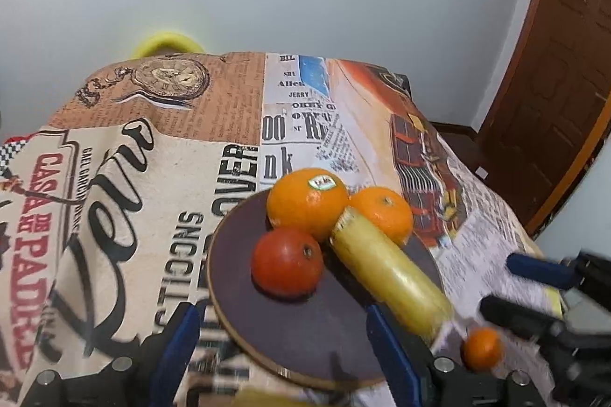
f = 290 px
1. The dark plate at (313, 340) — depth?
18.7 centimetres
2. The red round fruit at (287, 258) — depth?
18.3 centimetres
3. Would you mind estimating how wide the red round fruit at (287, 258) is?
4.8 centimetres
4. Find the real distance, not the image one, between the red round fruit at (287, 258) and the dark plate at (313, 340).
6.1 centimetres
